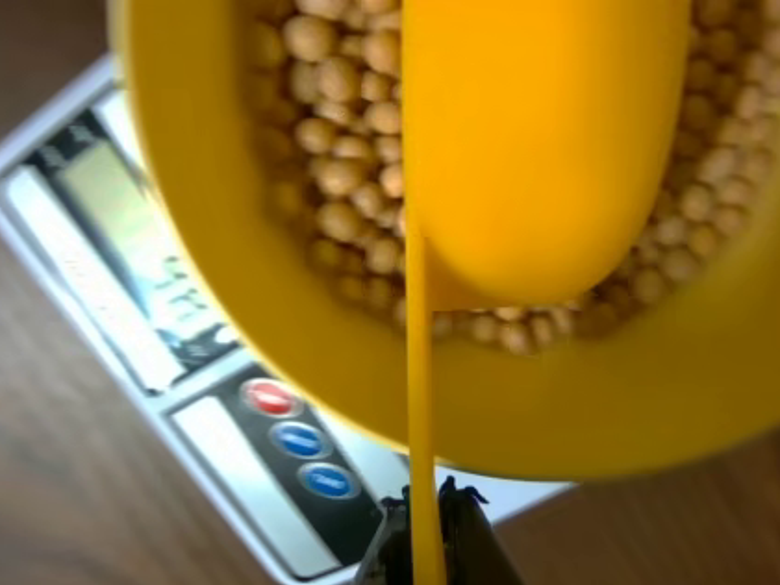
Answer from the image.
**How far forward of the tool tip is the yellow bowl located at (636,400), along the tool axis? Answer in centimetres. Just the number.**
4.5

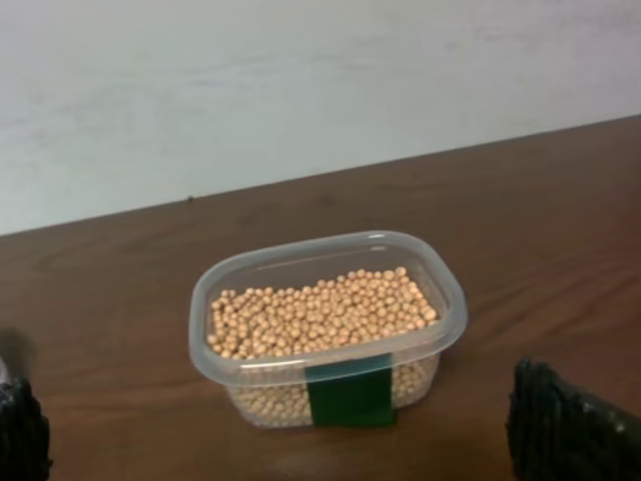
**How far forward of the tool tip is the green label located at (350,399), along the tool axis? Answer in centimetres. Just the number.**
13.6

